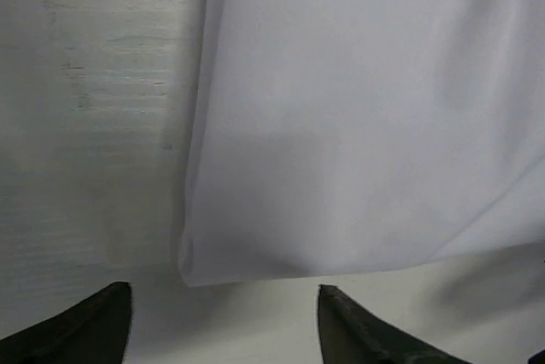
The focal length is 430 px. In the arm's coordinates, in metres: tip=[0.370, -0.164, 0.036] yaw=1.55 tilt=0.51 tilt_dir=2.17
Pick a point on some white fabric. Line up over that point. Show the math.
White fabric: at (391, 122)
Spot straight below the gripper: (201, 260)
Offset right in the image ~ 0.077 m
Offset up in the image ~ 0.045 m
Image right, in the arm's axes = (cos(yaw), sin(yaw)) = (cos(1.55), sin(1.55)) = (0.021, 1.000)
Image up, in the arm's axes = (-sin(yaw), cos(yaw)) = (-1.000, 0.021)
Move = offset right * image right + offset up * image up = 0.077 * (0.021, 1.000) + 0.045 * (-1.000, 0.021) = (-0.043, 0.078) m
Goal = tip + move = (0.370, -0.164) + (-0.043, 0.078) = (0.327, -0.086) m
Distance to move = sqrt((-0.043)**2 + 0.078**2) = 0.089 m
Lined up before the move (within 0.02 m)? 0.089 >= 0.02, so no
